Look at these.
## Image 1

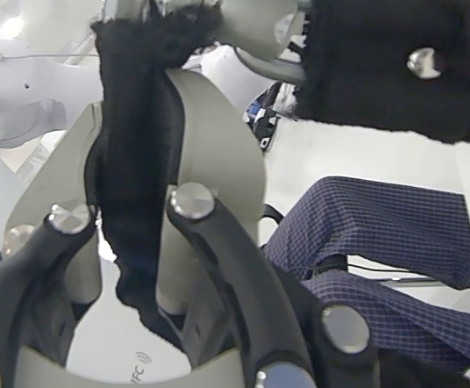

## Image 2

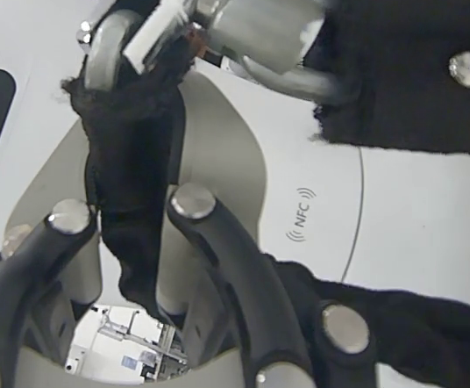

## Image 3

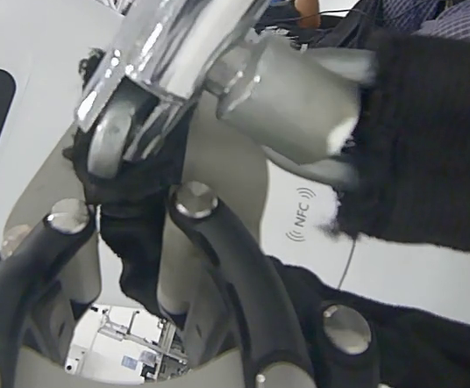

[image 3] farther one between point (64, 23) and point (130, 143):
Point (64, 23)
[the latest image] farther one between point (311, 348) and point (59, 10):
Point (59, 10)
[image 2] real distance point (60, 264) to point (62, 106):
21.3 centimetres
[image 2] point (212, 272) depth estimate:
8.5 centimetres
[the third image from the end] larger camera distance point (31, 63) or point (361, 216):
Point (361, 216)
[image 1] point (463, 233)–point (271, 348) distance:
121.0 centimetres
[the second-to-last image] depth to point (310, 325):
8.1 centimetres
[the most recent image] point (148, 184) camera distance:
9.9 centimetres
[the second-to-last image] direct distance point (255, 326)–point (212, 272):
1.5 centimetres
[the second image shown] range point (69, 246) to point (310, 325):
4.7 centimetres
